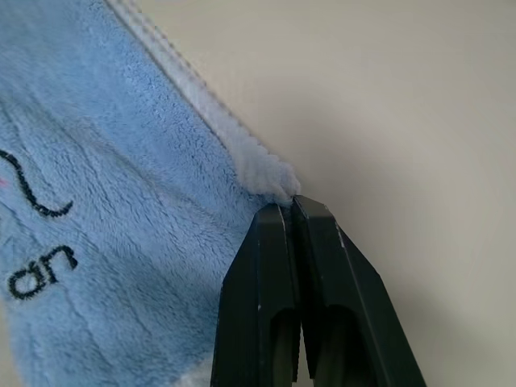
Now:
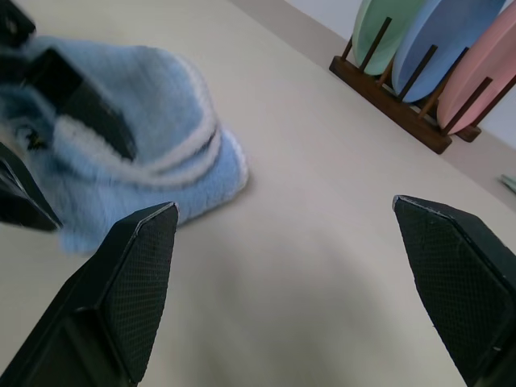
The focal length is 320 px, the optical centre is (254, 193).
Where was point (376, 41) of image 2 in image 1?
out of view
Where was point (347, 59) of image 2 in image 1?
out of view
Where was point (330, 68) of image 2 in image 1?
out of view
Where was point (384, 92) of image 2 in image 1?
out of view
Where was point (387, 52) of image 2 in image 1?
out of view
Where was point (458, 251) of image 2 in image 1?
on the gripper
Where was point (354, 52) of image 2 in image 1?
out of view
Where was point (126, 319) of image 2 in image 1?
on the gripper
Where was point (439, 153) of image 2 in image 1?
out of view
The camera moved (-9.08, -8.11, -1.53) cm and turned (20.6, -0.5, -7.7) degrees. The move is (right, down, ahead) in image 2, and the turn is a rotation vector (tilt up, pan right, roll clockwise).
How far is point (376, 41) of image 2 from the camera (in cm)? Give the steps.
Same point in image 1: out of view, so can't triangulate
Depth ≈ 44.4 cm
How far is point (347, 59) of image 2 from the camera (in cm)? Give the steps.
Same point in image 1: out of view, so can't triangulate
Depth ≈ 48.8 cm
